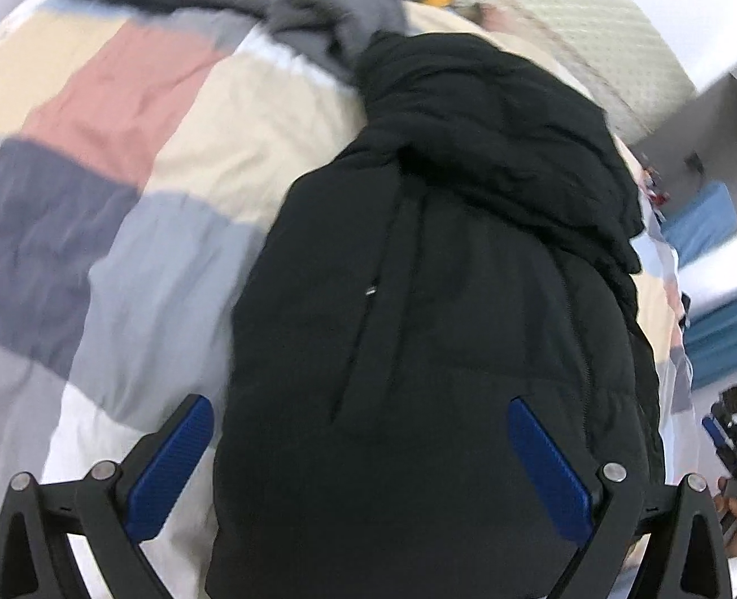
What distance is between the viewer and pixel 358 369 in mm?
174

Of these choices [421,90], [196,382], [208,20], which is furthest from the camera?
[208,20]

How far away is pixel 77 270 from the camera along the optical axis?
0.548 feet

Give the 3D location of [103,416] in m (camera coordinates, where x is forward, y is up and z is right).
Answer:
(0.155, -0.071, -0.158)

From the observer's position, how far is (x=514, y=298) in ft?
0.807

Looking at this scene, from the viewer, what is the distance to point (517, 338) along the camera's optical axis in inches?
9.00

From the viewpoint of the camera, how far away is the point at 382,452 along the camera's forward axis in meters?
0.161

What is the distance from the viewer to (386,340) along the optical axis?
0.189 meters

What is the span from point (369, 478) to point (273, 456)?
48 millimetres

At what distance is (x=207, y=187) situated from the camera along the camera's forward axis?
8.93 inches

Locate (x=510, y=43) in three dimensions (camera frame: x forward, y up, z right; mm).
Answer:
(676, 673, 380)

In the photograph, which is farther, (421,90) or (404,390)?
(421,90)

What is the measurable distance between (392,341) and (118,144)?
0.255 metres

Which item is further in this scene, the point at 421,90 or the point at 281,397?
the point at 421,90

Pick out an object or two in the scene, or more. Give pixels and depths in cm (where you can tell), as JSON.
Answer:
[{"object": "patchwork bedspread", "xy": [79, 196], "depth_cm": 18.1}, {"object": "black padded jacket", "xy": [448, 320], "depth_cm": 21.3}, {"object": "cream headboard", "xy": [588, 21]}]

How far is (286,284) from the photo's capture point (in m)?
0.180

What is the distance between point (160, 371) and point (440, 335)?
0.546 feet

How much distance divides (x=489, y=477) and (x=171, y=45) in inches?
19.61
